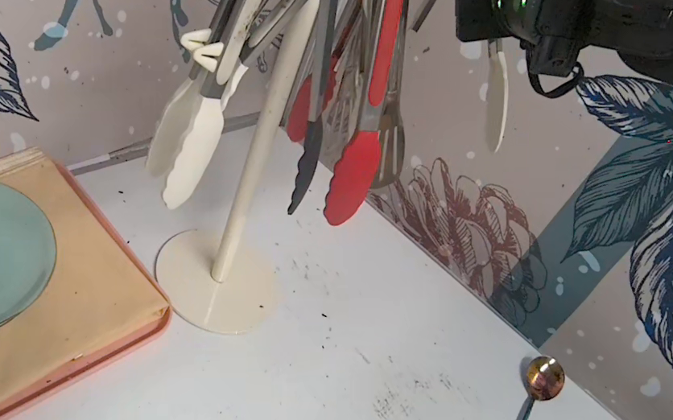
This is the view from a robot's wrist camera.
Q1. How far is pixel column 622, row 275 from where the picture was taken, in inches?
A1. 28.7 inches.

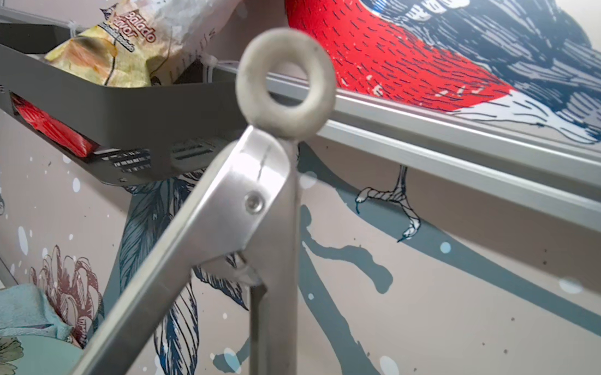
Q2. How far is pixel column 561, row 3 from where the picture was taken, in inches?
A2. 9.8 inches.

